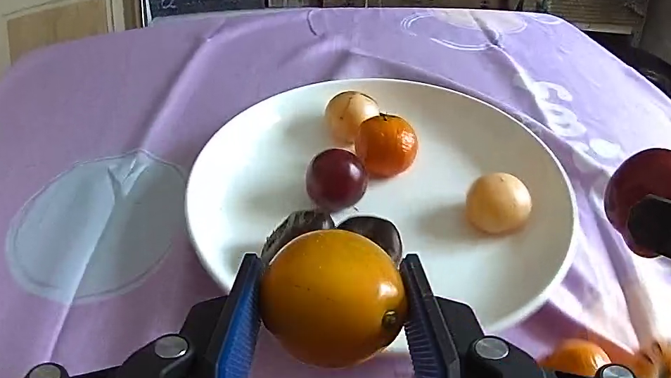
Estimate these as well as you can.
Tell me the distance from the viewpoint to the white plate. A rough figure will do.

The picture puts the white plate at a depth of 14 inches.

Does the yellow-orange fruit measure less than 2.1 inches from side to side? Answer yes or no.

Yes

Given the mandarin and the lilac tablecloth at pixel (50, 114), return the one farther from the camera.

Comparing how far the mandarin and the lilac tablecloth are from the camera, the farther is the lilac tablecloth.

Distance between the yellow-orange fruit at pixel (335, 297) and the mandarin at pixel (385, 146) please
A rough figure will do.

A string stretched from the yellow-orange fruit to the mandarin would measure 8 inches.

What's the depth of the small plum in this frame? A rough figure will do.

The small plum has a depth from the camera of 11 inches.

